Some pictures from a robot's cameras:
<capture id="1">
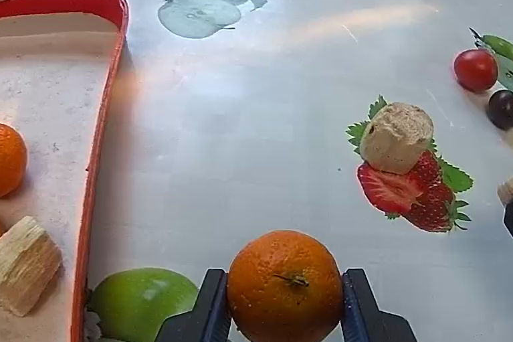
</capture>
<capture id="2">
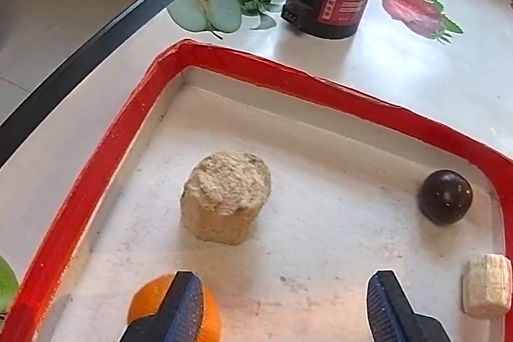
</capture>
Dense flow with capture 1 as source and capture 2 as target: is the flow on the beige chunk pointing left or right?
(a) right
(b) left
(b)
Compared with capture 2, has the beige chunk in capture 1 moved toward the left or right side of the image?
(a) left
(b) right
(b)
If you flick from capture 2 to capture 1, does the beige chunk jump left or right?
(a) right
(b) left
(a)
